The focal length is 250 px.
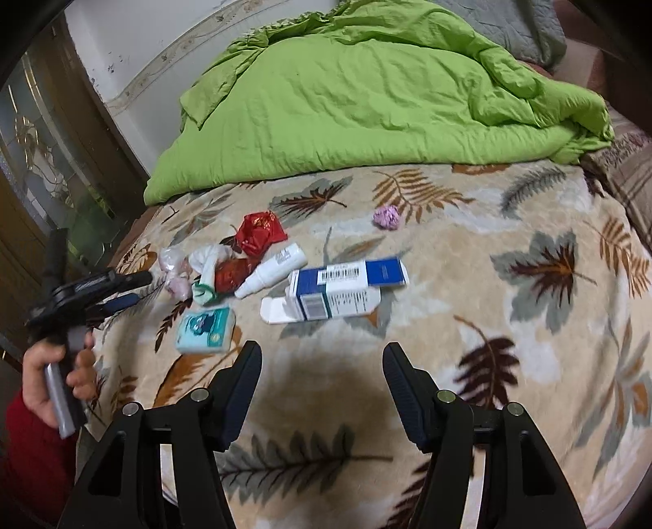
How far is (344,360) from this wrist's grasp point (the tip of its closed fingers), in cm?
9.5

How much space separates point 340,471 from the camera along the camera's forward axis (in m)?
0.151

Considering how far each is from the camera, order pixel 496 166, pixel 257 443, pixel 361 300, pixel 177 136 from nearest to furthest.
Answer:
pixel 257 443 → pixel 361 300 → pixel 496 166 → pixel 177 136

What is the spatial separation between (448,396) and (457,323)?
0.492ft

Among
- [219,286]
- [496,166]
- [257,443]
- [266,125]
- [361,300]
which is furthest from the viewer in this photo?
[266,125]

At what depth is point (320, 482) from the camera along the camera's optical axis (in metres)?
0.148

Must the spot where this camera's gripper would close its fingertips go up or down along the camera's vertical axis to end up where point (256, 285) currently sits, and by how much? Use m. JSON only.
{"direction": "up", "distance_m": 0.032}

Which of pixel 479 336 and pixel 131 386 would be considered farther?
pixel 131 386

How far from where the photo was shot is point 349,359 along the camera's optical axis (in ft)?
0.706

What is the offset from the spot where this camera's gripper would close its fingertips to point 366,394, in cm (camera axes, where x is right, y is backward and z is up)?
(3.6, -5.9, -5.6)

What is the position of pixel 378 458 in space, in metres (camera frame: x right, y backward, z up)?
(0.042, -0.150, -0.133)

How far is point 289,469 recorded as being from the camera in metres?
0.160

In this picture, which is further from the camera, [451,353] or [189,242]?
[189,242]

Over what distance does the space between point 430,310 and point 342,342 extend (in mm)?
88

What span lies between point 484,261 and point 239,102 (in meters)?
0.591

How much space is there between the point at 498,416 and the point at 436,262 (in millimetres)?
202

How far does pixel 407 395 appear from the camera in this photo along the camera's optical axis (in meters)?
0.080

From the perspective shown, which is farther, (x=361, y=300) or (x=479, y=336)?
(x=361, y=300)

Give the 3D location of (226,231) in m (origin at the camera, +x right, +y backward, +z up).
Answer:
(-0.167, -0.413, 0.088)

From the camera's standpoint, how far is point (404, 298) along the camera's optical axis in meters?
0.235

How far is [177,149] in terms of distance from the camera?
0.538 meters

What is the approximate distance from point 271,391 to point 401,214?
0.264 m

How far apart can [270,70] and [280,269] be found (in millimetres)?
521

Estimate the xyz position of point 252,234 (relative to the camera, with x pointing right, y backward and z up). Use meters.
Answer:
(-0.095, -0.327, 0.063)

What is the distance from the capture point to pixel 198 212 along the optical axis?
49.7 cm

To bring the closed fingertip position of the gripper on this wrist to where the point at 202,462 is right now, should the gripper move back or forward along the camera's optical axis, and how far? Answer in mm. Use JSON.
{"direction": "back", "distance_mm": 82}

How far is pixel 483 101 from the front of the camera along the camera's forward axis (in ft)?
1.076
